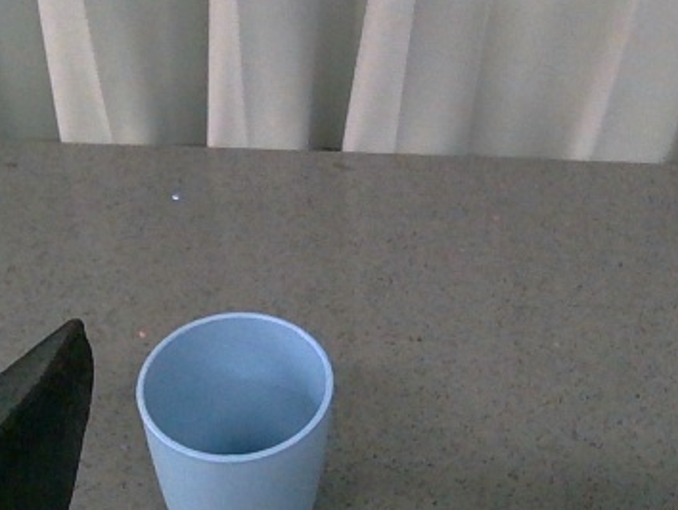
To get my fingers lined up with the blue cup, which way and how far do I move sideways?
(1) right by 52 mm (2) left by 52 mm

2

Quick one: depth of the blue cup?
(1) 353 mm (2) 213 mm (3) 129 mm

1

by how far is the blue cup above or below the gripper axis in the wrist cam image
(1) up by 189 mm (2) down by 189 mm

2

